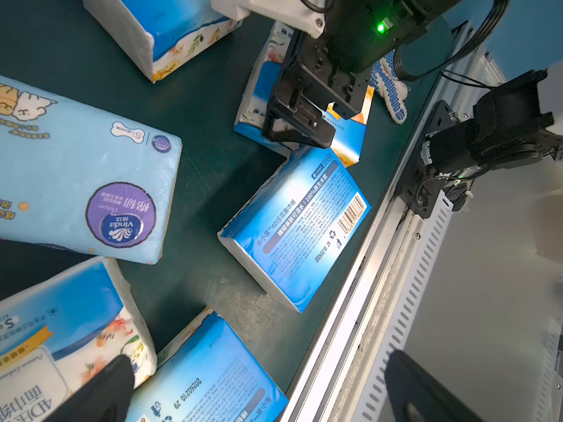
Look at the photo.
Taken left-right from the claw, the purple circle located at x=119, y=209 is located 0.100 meters left.
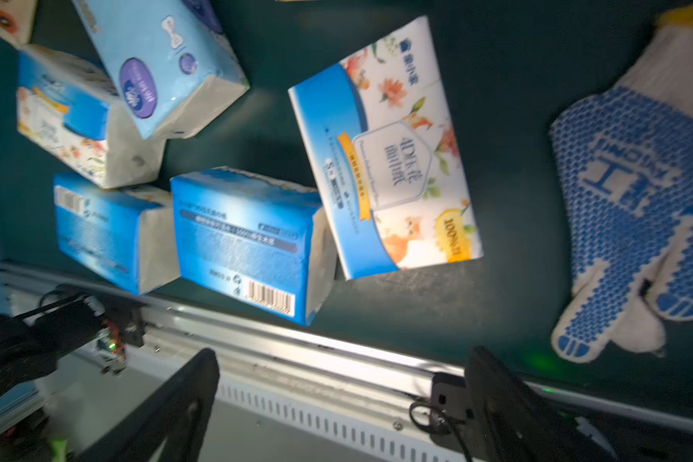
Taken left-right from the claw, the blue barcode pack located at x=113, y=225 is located 0.222 meters left.
